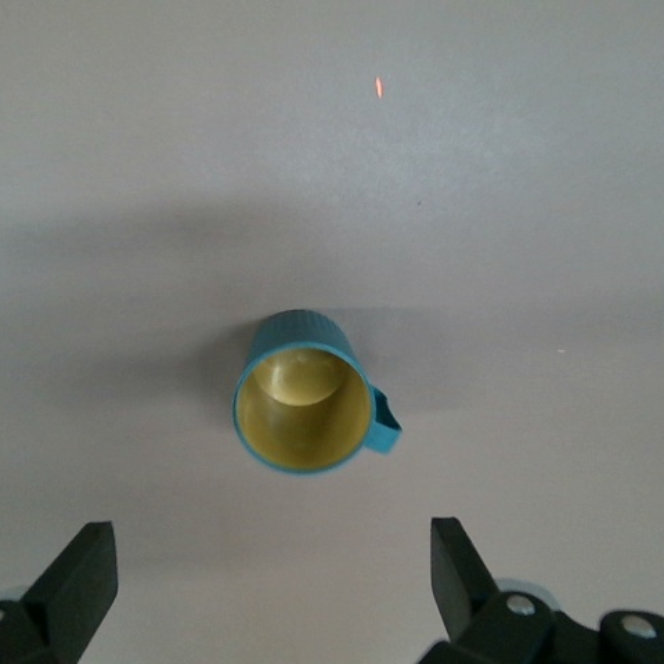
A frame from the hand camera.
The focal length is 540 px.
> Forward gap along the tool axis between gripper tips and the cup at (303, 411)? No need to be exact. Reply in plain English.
Looks like 236 mm.
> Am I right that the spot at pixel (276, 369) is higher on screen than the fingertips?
Yes.
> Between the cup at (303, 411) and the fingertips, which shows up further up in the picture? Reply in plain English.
The cup at (303, 411) is further up in the picture.
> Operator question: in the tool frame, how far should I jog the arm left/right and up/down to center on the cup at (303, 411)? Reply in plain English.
It's 9 mm right and 26 mm down in the gripper's frame.
